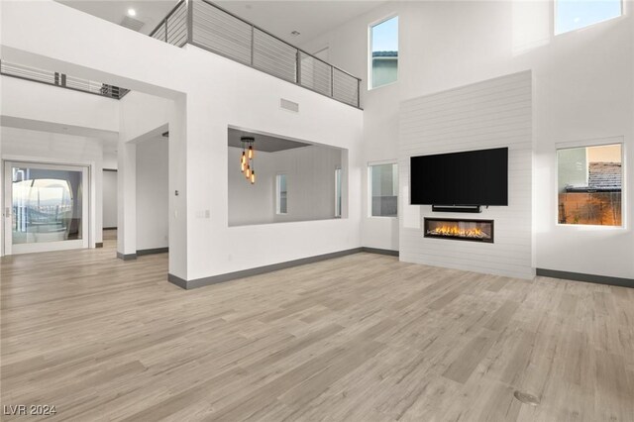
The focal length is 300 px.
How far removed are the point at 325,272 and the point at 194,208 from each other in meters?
2.55

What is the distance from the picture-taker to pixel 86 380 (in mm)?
2217

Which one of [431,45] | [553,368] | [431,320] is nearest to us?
[553,368]

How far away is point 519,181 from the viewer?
532cm

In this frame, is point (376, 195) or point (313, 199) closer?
point (376, 195)

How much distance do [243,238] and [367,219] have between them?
12.0ft

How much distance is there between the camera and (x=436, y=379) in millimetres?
2242

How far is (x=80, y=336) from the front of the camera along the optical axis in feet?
9.77

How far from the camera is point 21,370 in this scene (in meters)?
2.35

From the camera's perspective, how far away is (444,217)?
6.23 meters

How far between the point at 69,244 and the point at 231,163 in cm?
492

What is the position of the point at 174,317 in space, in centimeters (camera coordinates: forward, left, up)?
(347, 162, -122)

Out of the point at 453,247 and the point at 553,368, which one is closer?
the point at 553,368

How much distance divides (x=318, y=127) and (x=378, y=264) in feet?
10.7

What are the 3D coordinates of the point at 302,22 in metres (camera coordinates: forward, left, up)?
(8.63, 0.41, 5.36)

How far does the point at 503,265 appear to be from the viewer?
214 inches

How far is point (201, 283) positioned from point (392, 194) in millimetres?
4945

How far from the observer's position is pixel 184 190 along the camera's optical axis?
467 cm

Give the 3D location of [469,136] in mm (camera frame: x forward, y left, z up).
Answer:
(5891, -2947, 1449)

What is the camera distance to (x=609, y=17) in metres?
4.91

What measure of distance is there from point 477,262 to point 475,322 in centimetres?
275

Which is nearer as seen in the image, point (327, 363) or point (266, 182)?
point (327, 363)

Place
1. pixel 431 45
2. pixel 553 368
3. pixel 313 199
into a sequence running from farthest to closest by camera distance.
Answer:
pixel 313 199, pixel 431 45, pixel 553 368
